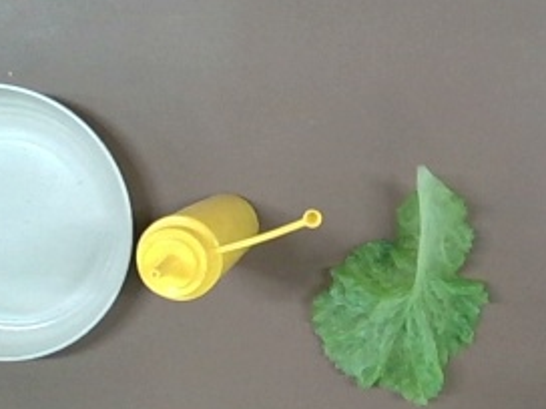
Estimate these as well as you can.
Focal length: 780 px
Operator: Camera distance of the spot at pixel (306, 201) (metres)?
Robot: Around 0.563m
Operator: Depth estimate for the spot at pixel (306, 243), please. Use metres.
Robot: Around 0.567m
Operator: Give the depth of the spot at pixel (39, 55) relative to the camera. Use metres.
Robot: Around 0.579m
